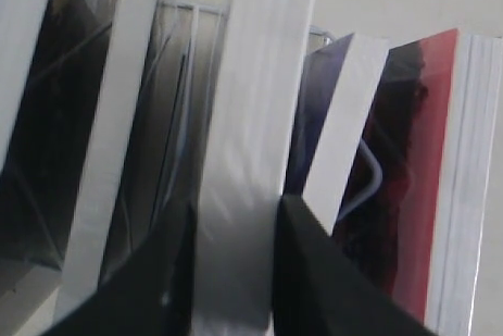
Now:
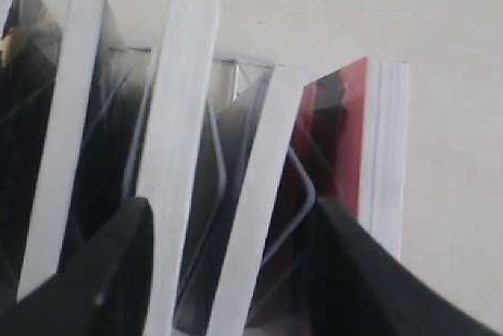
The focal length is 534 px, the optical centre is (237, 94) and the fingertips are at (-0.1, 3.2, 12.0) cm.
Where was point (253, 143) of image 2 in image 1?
[324, 120]
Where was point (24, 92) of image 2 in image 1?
[70, 44]
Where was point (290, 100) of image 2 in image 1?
[370, 74]
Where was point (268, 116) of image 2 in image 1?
[343, 91]
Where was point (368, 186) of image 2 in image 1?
[450, 174]
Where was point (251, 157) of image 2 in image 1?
[321, 135]
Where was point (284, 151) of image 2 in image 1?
[360, 131]
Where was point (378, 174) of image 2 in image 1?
[462, 161]
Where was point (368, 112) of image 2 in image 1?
[455, 91]
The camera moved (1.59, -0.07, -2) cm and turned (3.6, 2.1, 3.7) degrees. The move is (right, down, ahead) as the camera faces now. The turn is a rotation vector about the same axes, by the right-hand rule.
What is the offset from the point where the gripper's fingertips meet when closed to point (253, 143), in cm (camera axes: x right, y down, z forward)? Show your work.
Same point in image 1: (324, 120)
Lens distortion: small
Without the rotation = (324, 120) rotated by (-3.6, -2.1, -3.7) degrees = (307, 148)
Shift in x = 307 - 253 = 54 px
Pixels from centre = 307 - 237 = 70 px
Depth = (focal length * move right - pixels from centre * move ahead) / shift = (534 * 1.59 - 70 * (-2)) / 54 = (849.06 - (-140)) / 54 = 989.06 / 54 = 18.3 cm
Right of the camera = (x - centre x) * depth / focal length = (253 - 237) * 18.3 / 534 = 0.5 cm
Down from the camera = (y - centre y) * depth / focal length = (143 - 94) * 18.3 / 534 = 1.7 cm
Offset = (right, down, depth) - fingertips = (0.5, 1.7, 18.3) - (-0.1, 3.2, 12.0) = (0.6, -1.5, 6.3) cm
Between the fingers? no
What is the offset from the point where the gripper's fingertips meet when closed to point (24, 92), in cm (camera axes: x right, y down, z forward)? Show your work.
Same point in image 1: (70, 44)
Lens distortion: small
Without the rotation = (70, 44) rotated by (-3.6, -2.1, -3.7) degrees = (47, 89)
Shift in x = 47 - 24 = 23 px
Pixels from centre = 47 - 237 = -190 px
Depth = (focal length * move right - pixels from centre * move ahead) / shift = (534 * 1.59 - (-190) * (-2)) / 23 = (849.06 - 380) / 23 = 469.06 / 23 = 20.4 cm
Right of the camera = (x - centre x) * depth / focal length = (24 - 237) * 20.4 / 534 = -8.1 cm
Down from the camera = (y - centre y) * depth / focal length = (92 - 94) * 20.4 / 534 = -0.1 cm
Offset = (right, down, depth) - fingertips = (-8.1, -0.1, 20.4) - (-0.1, 3.2, 12.0) = (-8.0, -3.3, 8.4) cm
Between the fingers? no
